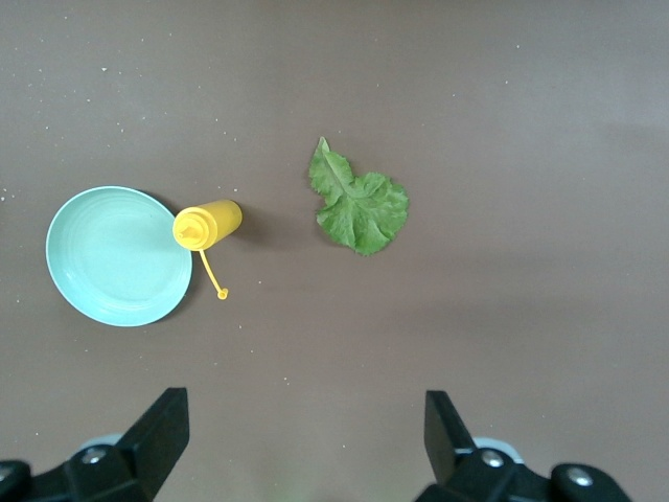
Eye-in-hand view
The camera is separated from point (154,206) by 0.548 m.
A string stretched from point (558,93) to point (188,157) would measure 0.511 m.
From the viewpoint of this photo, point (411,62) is 0.532 m away.
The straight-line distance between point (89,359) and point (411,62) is 0.636 m.
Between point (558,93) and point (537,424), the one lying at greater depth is point (537,424).
